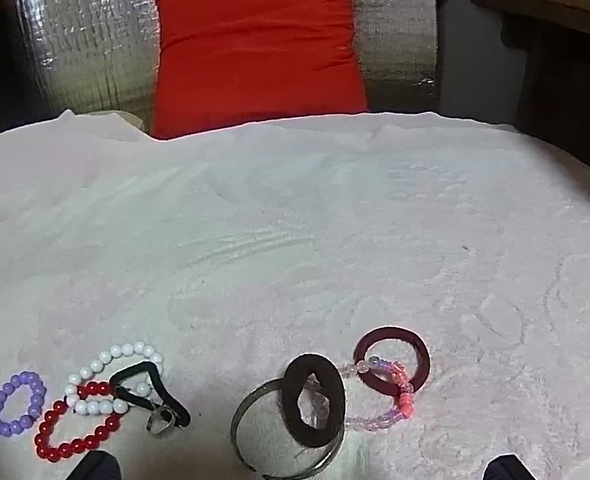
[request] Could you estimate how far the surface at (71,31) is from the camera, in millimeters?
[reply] 896 millimeters
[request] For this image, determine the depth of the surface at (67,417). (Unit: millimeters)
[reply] 243 millimeters
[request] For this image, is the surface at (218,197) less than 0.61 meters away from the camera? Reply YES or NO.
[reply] YES
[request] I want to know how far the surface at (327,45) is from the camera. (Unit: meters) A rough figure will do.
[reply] 0.78 meters
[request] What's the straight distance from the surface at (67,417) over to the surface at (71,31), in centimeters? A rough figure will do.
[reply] 100 centimeters
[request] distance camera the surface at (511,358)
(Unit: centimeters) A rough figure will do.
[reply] 25 centimeters
